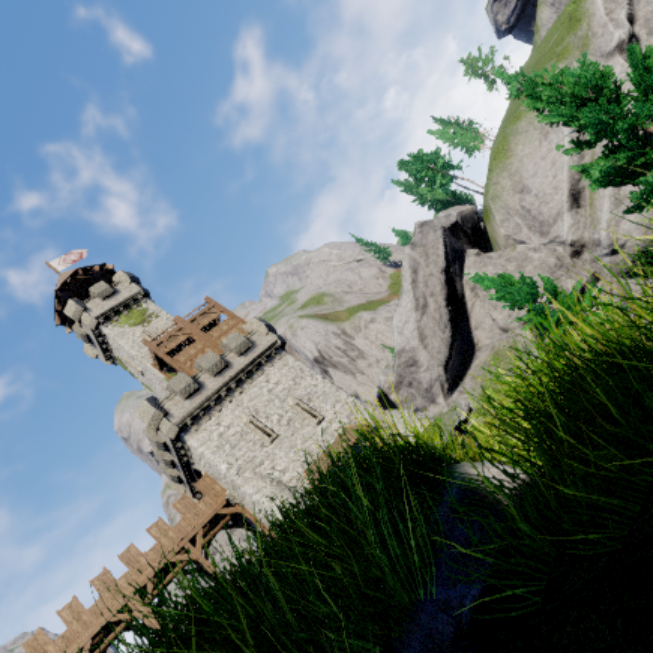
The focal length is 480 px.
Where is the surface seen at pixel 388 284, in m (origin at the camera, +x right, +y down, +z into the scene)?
(9.19, -6.07, 72.69)

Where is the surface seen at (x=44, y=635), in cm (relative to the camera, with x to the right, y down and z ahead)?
(-1547, 1699, 2549)

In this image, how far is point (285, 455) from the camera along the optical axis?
30.3 meters

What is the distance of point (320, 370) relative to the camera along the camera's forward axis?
6609 cm

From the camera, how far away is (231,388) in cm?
3373

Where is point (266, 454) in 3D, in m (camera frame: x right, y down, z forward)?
(-3.87, 8.24, 30.31)

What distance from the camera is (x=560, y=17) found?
4719 centimetres

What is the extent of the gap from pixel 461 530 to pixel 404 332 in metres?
38.7

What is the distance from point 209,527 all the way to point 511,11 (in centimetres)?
8659

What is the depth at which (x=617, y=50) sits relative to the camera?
3555 centimetres

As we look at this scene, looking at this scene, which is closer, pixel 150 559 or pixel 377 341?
pixel 150 559

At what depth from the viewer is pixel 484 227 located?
157 ft

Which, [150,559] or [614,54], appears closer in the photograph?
[150,559]

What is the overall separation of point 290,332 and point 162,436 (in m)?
38.6

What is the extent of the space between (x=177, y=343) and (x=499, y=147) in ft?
108

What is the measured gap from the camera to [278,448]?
101ft

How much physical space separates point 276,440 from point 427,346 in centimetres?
1536

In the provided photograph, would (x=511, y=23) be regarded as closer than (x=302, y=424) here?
No

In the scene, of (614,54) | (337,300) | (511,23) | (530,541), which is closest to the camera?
(530,541)

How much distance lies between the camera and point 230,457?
1184 inches

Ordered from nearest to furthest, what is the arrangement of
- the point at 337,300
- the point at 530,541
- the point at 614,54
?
the point at 530,541
the point at 614,54
the point at 337,300

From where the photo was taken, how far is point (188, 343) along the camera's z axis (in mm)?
39324

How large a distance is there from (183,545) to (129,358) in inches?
703
